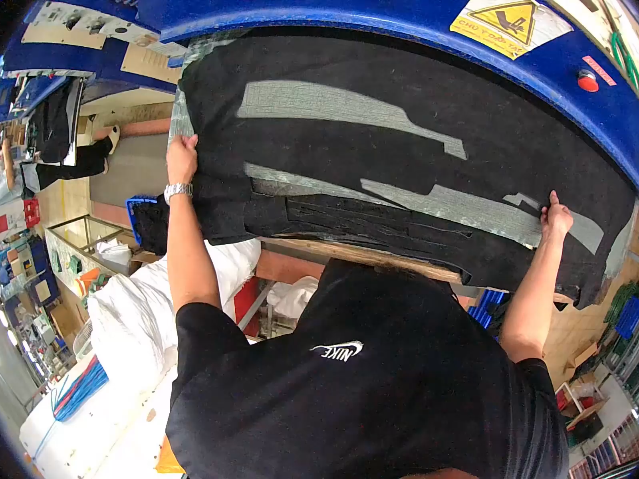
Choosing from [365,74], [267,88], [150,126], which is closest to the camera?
[365,74]

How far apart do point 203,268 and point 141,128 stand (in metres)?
1.883

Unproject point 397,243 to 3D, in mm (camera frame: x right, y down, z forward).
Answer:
(162, 8, 496)

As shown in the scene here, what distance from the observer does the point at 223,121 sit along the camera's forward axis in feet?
1.524

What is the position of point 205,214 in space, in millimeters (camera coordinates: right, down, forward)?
(-270, -59, 538)

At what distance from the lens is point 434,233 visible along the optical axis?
18.60 inches

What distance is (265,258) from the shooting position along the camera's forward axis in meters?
1.651

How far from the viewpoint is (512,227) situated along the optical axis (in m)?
0.431

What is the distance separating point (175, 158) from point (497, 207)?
0.680 m

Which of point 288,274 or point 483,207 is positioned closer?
point 483,207

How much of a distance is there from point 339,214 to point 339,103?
0.226m

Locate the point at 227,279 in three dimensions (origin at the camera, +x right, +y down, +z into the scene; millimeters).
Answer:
(-453, 195, 1144)

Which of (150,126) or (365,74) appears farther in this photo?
(150,126)

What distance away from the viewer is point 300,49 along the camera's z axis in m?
0.389

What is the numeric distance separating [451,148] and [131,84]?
1433 millimetres

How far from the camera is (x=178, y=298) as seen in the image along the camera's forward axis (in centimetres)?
33.7

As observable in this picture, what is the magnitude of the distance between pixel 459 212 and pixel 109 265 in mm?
1963

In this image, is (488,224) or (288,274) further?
(288,274)

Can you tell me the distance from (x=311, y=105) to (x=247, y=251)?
0.994 meters

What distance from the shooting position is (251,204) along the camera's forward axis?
0.523 meters

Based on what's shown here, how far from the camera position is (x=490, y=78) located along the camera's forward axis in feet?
1.127

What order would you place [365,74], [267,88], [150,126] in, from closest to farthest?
[365,74], [267,88], [150,126]

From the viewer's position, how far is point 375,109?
0.414 meters
